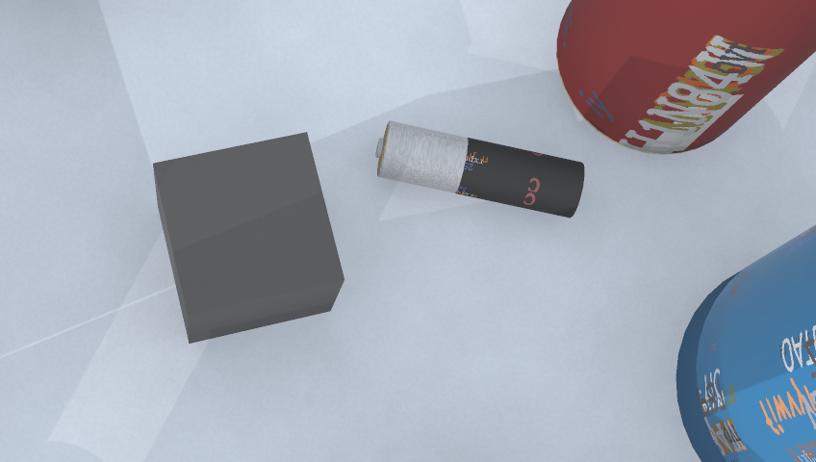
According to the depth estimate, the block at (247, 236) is 30 centimeters from the camera.
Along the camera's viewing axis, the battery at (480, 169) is 34 centimeters out.
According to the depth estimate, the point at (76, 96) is 34 centimeters from the camera.
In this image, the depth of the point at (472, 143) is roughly 34 centimeters.
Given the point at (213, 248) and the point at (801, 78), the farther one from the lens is the point at (801, 78).
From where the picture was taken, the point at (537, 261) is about 35 centimeters away.
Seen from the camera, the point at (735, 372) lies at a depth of 31 centimeters.
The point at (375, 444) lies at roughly 33 centimeters from the camera.
